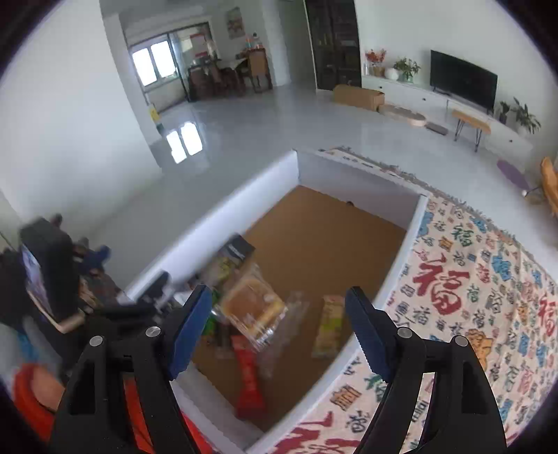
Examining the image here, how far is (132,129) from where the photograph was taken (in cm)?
160.5

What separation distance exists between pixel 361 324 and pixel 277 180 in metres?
0.383

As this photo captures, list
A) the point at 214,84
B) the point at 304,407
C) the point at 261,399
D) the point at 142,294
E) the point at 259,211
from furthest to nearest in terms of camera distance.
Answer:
the point at 214,84 > the point at 259,211 > the point at 142,294 > the point at 261,399 > the point at 304,407

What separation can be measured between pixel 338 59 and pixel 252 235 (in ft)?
10.489

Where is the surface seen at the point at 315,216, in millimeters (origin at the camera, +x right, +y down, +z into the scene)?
(80, -32, 430)

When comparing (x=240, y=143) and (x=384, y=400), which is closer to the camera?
(x=384, y=400)

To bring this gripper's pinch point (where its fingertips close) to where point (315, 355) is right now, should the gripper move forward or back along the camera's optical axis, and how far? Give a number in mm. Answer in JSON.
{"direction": "forward", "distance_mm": 130}

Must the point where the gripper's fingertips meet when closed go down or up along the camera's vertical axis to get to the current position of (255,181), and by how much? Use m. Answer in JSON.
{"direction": "up", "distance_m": 0.131}

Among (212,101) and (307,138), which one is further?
(212,101)

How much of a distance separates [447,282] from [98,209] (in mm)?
2582

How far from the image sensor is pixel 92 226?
5.564 ft

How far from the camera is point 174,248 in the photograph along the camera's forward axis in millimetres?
321

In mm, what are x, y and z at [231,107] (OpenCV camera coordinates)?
(-750, -2101, 3156)

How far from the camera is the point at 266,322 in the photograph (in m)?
0.274

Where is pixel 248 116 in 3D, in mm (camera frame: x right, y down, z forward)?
(-389, -1624, 2703)

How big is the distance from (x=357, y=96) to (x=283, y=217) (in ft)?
8.606

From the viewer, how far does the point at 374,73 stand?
2111mm

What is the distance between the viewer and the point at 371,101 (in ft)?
6.892

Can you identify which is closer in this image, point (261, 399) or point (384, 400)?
point (384, 400)

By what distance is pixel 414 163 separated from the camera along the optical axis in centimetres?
143.6

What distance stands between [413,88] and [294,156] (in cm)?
260.3

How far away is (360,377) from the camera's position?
23.4cm

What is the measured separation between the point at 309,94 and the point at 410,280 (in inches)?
137.60

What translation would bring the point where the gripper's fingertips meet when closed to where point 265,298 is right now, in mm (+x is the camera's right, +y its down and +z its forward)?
(-15, 53, 158)

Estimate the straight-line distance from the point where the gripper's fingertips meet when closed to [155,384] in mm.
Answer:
92

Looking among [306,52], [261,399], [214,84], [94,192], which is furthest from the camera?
[214,84]

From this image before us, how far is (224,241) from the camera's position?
1.299ft
